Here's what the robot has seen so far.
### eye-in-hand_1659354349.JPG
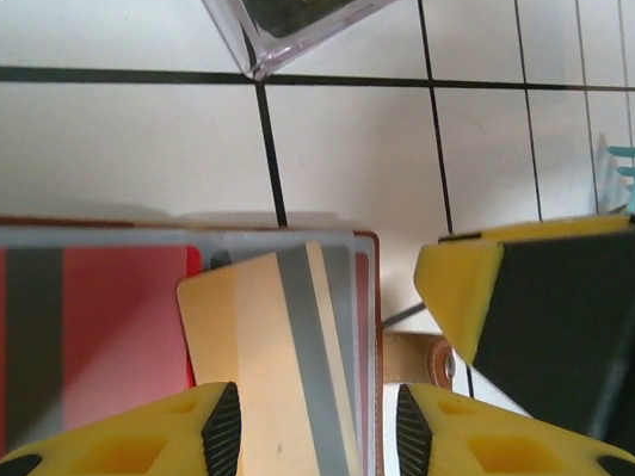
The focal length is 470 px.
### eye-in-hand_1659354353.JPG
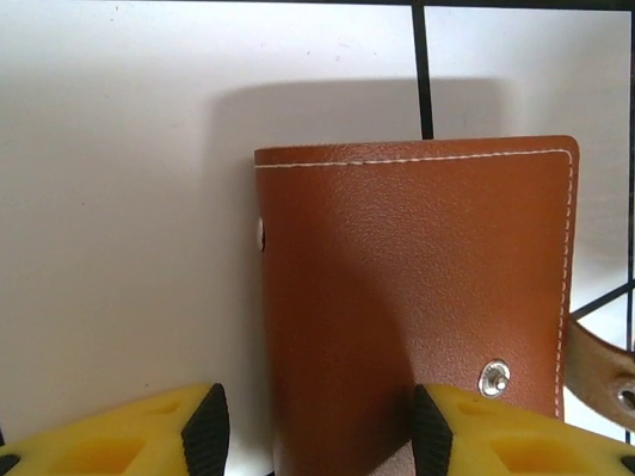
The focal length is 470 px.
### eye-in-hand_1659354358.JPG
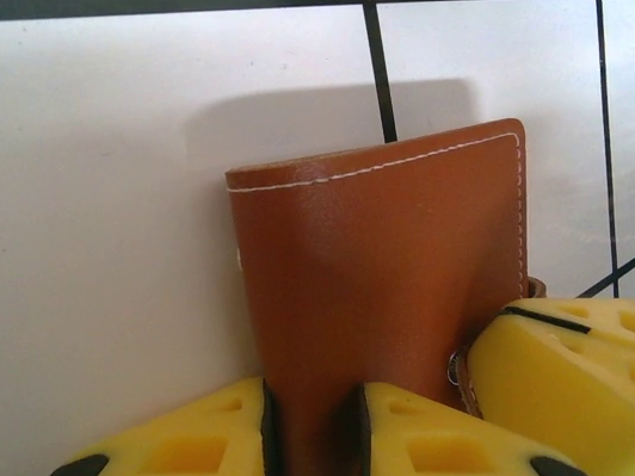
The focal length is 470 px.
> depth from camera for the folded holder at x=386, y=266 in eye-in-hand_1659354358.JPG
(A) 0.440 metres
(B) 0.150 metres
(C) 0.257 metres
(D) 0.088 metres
D
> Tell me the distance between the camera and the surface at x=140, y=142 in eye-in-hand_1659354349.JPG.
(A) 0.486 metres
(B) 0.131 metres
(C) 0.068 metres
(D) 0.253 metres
B
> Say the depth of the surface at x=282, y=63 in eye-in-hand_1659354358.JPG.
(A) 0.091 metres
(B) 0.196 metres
A
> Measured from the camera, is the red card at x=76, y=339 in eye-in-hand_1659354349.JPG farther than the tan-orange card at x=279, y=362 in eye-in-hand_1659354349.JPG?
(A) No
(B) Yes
A
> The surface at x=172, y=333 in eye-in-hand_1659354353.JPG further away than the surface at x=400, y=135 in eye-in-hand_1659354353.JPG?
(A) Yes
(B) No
B
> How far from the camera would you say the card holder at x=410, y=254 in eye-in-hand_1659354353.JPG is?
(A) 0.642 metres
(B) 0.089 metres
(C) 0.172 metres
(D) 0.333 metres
B
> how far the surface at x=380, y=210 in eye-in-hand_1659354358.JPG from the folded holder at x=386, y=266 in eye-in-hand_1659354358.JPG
0.011 metres.
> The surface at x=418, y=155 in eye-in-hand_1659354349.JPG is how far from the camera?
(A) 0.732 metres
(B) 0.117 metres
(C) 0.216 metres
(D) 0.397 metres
C
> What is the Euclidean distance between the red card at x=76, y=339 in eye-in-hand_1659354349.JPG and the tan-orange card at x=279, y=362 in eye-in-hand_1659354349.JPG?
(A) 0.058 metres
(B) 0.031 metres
A
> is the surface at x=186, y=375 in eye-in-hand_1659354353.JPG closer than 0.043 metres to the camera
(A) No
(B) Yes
A
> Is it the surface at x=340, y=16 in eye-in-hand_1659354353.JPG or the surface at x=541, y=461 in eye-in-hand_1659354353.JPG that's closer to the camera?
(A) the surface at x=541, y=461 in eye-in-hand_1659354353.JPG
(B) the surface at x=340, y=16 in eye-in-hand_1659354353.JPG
A
